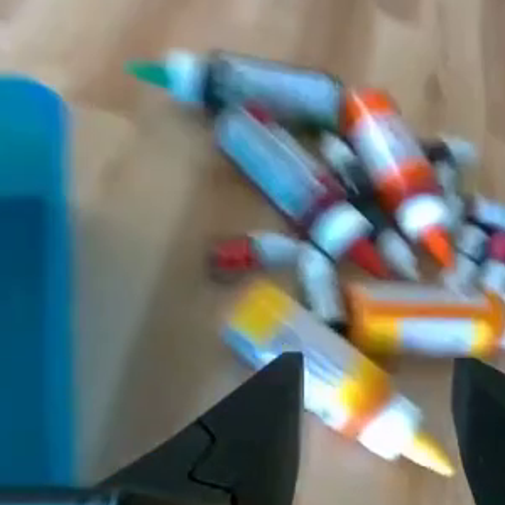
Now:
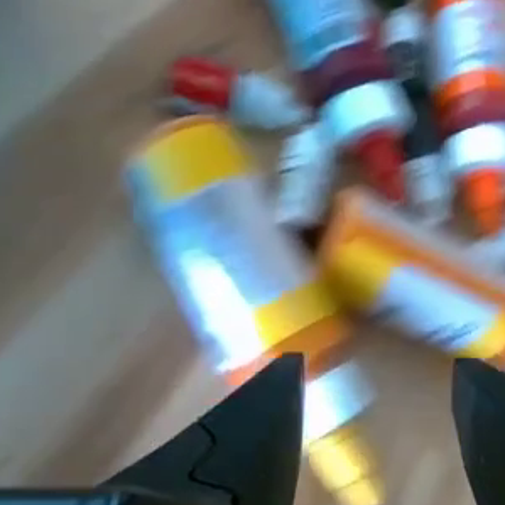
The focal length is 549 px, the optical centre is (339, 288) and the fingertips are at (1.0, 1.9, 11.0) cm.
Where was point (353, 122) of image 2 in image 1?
[335, 236]
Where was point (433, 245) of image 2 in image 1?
[419, 298]
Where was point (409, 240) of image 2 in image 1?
[404, 302]
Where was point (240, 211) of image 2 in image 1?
[299, 333]
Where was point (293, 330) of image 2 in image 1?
[361, 390]
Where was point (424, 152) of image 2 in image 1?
[386, 234]
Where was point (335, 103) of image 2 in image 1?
[317, 228]
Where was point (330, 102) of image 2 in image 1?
[315, 230]
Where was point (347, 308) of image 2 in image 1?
[380, 358]
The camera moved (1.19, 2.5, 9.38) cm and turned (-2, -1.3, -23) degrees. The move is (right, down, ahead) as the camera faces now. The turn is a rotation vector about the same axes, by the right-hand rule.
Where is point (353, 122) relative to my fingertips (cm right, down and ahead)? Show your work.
Match in image 1: (335, 236)
Lens distortion: small
Corrected for the turn = (335, 236) rotated by (2, 1.3, 23) degrees = (372, 222)
Disparity in y = 222 - 122 = 100 px
Pixels from centre = 222 - 288 = -66 px
Depth = (focal length · move down - pixels from centre · move ahead) / disparity = (549 · 2.5 - (-66) · 9.38) / 100 = (1372.5 - (-619.08)) / 100 = 1991.58 / 100 = 19.9 cm
Right of the camera = (x - centre x) · depth / focal length = (353 - 339) · 19.9 / 549 = 0.5 cm
Down from the camera = (y - centre y) · depth / focal length = (122 - 288) · 19.9 / 549 = -6.0 cm
Offset = (right, down, depth) - fingertips = (0.5, -6.0, 19.9) - (1.0, 1.9, 11.0) = (-0.5, -7.9, 8.9) cm
Is that point where the fingertips would close? no
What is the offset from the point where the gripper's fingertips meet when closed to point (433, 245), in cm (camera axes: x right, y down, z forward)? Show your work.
Match in image 1: (419, 298)
Lens distortion: small
Corrected for the turn = (419, 298) rotated by (2, 1.3, 23) degrees = (425, 312)
Disparity in y = 312 - 245 = 67 px
Pixels from centre = 312 - 288 = 24 px
Depth = (focal length · move down - pixels from centre · move ahead) / disparity = (549 · 2.5 - 24 · 9.38) / 67 = (1372.5 - 225.12) / 67 = 1147.38 / 67 = 17.1 cm
Right of the camera = (x - centre x) · depth / focal length = (433 - 339) · 17.1 / 549 = 2.9 cm
Down from the camera = (y - centre y) · depth / focal length = (245 - 288) · 17.1 / 549 = -1.3 cm
Offset = (right, down, depth) - fingertips = (2.9, -1.3, 17.1) - (1.0, 1.9, 11.0) = (1.9, -3.2, 6.1) cm
Is that point where the fingertips would close? no
